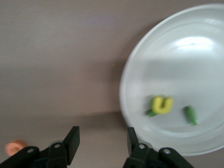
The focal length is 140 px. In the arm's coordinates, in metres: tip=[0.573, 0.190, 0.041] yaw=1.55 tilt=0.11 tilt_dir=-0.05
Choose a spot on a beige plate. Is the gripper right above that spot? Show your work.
Beige plate: pixel (196, 52)
Where the gripper would land: (105, 116)
Gap right in the image ~ 0.126 m
Gap up in the image ~ 0.094 m
Image right, in the arm's axes = (cos(yaw), sin(yaw)) = (cos(1.55), sin(1.55)) = (0.021, 1.000)
Image up, in the arm's axes = (-sin(yaw), cos(yaw)) = (-1.000, 0.021)
Move = gap right * image right + gap up * image up = 0.126 * (0.021, 1.000) + 0.094 * (-1.000, 0.021) = (-0.091, 0.128) m
Goal = tip + move = (0.573, 0.190) + (-0.091, 0.128) = (0.482, 0.318) m
Length of the move = sqrt((-0.091)**2 + 0.128**2) = 0.157 m
Lined up (within 0.02 m)? 0.157 >= 0.02, so no
